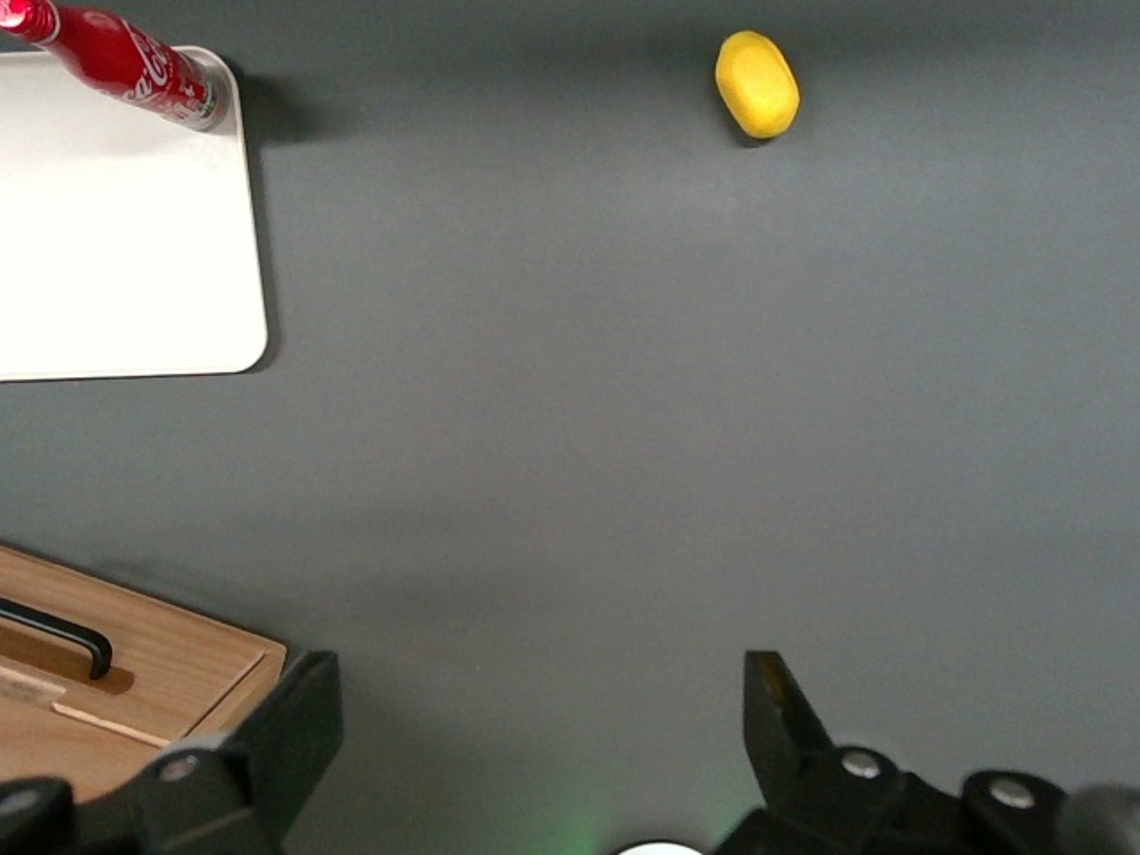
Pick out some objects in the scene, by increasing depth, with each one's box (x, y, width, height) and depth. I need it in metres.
- red Coca-Cola bottle: [0, 0, 224, 130], 0.443 m
- yellow lemon: [716, 30, 84, 109], 0.522 m
- wooden drawer box: [0, 547, 285, 253], 0.576 m
- white tray: [0, 48, 267, 333], 0.597 m

